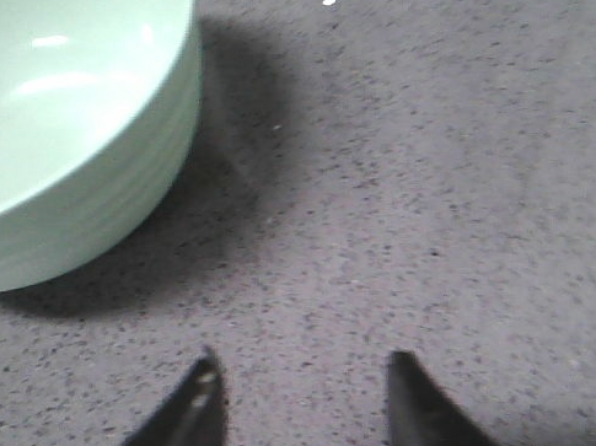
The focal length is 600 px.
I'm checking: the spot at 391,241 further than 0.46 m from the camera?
no
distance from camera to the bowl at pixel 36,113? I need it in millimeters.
329 mm
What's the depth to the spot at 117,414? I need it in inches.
9.6 in
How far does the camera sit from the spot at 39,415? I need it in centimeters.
24.7 cm
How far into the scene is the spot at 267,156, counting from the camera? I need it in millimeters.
308 mm
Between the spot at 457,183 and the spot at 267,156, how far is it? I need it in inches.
3.7 in
